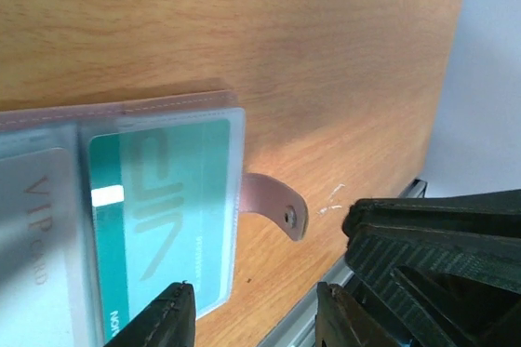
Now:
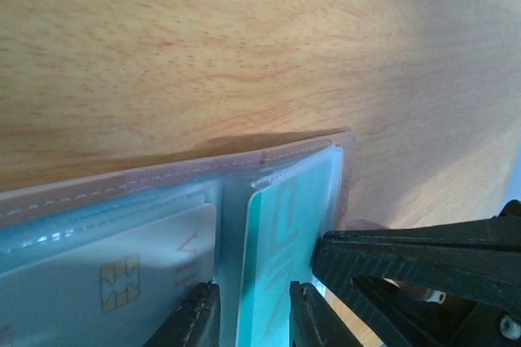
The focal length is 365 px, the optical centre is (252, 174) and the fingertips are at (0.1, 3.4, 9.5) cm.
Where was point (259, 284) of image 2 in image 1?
[127, 225]
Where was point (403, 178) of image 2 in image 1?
[302, 137]
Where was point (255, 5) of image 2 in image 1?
out of view
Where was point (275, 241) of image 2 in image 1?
[142, 187]
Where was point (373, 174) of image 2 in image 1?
[265, 132]
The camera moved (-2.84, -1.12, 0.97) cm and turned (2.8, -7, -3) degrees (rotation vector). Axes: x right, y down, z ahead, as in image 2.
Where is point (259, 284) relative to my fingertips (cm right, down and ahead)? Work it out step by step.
Match in image 1: (127, 225)
Lens distortion: small
Corrected for the turn = (127, 225) rotated by (-2.8, 7, 3) degrees = (171, 236)
Parallax in x = 171 − 259 = -88 px
Pixels from centre = 171 − 252 = -81 px
Depth = (focal length × move right − pixels from centre × move ahead) ÷ parallax = (365 × (-2.84) − (-81) × 0.97) ÷ (-88) = (-1036.6 − (-78.57)) ÷ (-88) = -958.03 ÷ (-88) = 10.9 cm
Right of the camera = (x − centre x) × depth ÷ focal length = (259 − 252) × 10.9 ÷ 365 = 0.2 cm
Down from the camera = (y − centre y) × depth ÷ focal length = (284 − 174) × 10.9 ÷ 365 = 3.3 cm
Offset = (right, down, depth) − fingertips = (0.2, 3.3, 10.9) − (0.1, 3.4, 9.5) = (0.1, -0.1, 1.4) cm
Between the fingers? maybe
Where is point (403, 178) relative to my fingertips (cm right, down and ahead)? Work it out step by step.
Match in image 1: (302, 137)
Lens distortion: small
Corrected for the turn = (302, 137) rotated by (-2.8, 7, 3) degrees = (350, 158)
Parallax in x = 350 − 403 = -53 px
Pixels from centre = 350 − 252 = 98 px
Depth = (focal length × move right − pixels from centre × move ahead) ÷ parallax = (365 × (-2.84) − 98 × 0.97) ÷ (-53) = (-1036.6 − 95.06) ÷ (-53) = -1131.66 ÷ (-53) = 21.4 cm
Right of the camera = (x − centre x) × depth ÷ focal length = (403 − 252) × 21.4 ÷ 365 = 8.9 cm
Down from the camera = (y − centre y) × depth ÷ focal length = (178 − 174) × 21.4 ÷ 365 = 0.2 cm
Offset = (right, down, depth) − fingertips = (8.9, 0.2, 21.4) − (0.1, 3.4, 9.5) = (8.8, -3.2, 11.9) cm
Between the fingers? no
